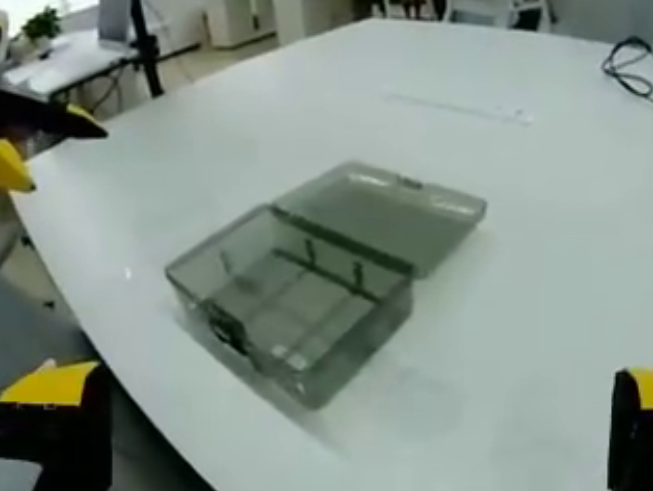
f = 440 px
Which has more distance from the camera: the spot at pixel x=608, y=215 or the spot at pixel x=171, y=404?

The spot at pixel x=608, y=215.

Which has more distance from the camera: the spot at pixel x=404, y=53 or the spot at pixel x=196, y=48?

The spot at pixel x=196, y=48.

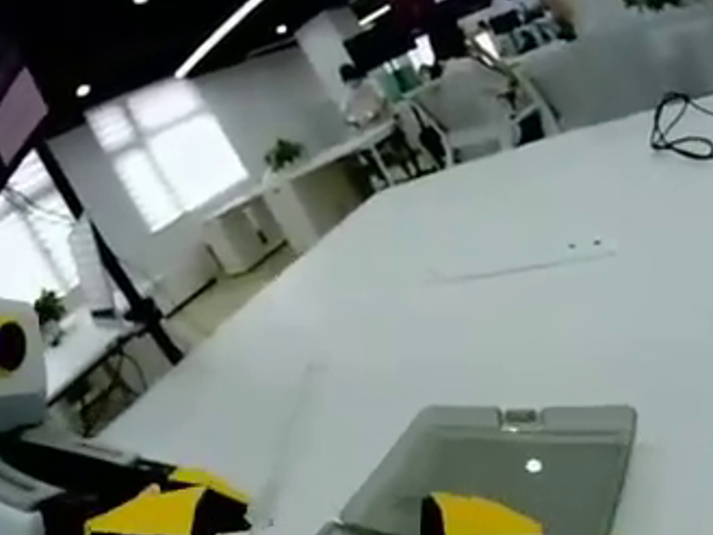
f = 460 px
Which has more distance from the camera: the spot at pixel x=681, y=157 or the spot at pixel x=94, y=163?

The spot at pixel x=94, y=163.

Which has more distance from the camera: the spot at pixel x=265, y=206 or the spot at pixel x=289, y=89?

The spot at pixel x=289, y=89.

